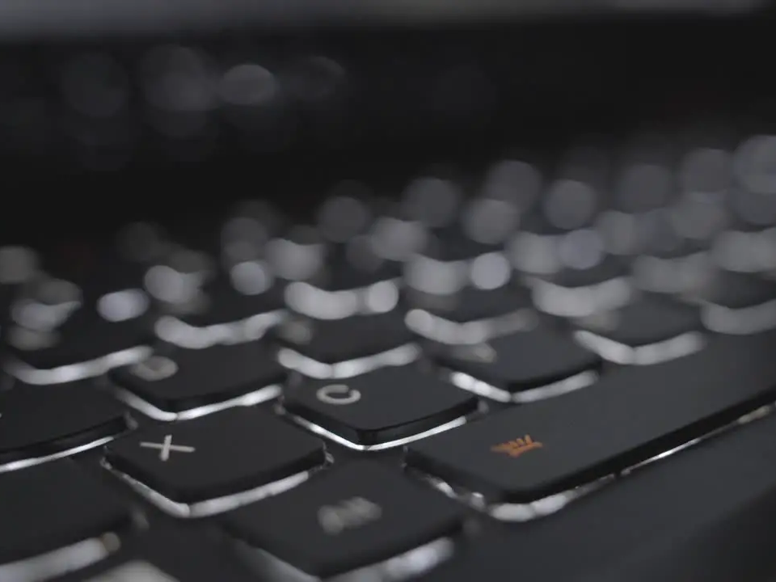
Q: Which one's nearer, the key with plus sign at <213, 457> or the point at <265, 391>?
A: The key with plus sign at <213, 457>.
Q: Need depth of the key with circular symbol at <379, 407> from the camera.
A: Around 15.4 cm.
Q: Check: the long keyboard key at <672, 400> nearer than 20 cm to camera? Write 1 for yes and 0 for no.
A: 1
